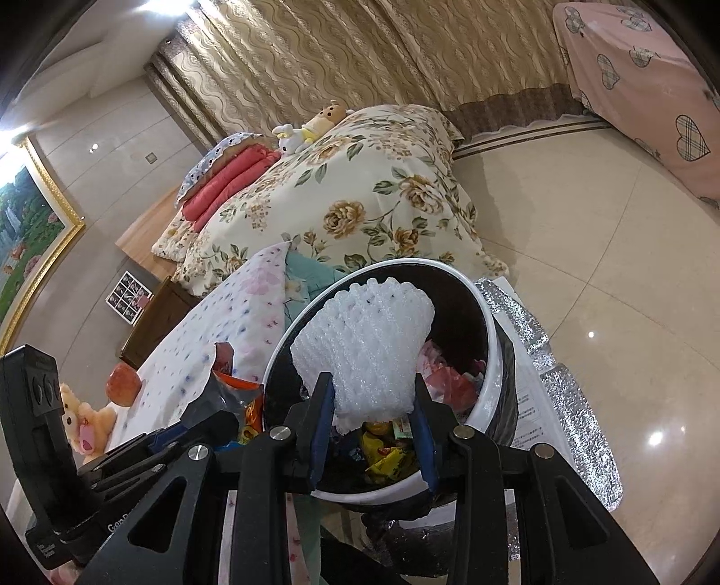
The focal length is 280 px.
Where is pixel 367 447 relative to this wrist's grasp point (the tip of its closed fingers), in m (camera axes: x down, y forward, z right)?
(0.097, 0.116, 0.001)

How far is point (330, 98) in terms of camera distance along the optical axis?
1464mm

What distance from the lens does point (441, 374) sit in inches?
8.12

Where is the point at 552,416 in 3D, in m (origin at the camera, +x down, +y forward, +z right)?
(0.140, 0.281, 0.243)

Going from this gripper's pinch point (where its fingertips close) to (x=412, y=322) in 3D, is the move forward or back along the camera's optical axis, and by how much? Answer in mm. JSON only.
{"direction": "back", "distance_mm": 27}

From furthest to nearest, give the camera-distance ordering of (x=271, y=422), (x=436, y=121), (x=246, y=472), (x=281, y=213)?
(x=436, y=121), (x=281, y=213), (x=271, y=422), (x=246, y=472)

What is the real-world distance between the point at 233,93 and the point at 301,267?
2.032 m

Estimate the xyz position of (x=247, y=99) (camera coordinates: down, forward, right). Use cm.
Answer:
(-155.1, 148.0, -87.6)

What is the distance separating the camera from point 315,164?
79.1 centimetres

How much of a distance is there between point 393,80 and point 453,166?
710 mm

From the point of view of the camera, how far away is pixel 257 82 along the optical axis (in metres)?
1.373

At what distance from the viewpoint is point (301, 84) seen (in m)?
1.397

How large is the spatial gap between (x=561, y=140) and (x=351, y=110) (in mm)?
1128

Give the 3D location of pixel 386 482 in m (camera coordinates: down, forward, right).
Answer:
(0.155, 0.212, 0.019)

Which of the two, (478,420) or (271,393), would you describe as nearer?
(478,420)

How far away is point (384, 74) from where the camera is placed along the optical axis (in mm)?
1253

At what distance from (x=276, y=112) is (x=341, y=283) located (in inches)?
78.99

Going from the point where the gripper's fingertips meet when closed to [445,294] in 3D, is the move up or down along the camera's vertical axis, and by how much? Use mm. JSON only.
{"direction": "up", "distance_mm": 49}

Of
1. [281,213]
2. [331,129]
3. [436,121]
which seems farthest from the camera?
[436,121]

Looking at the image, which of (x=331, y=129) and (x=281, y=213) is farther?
(x=331, y=129)

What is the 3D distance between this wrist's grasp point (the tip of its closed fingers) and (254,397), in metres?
0.072

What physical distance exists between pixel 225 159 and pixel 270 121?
0.787 meters

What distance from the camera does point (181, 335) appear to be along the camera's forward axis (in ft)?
1.355

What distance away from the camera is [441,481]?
61mm

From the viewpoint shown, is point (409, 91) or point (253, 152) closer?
point (253, 152)

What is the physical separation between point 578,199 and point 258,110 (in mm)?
2074

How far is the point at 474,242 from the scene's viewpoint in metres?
0.725
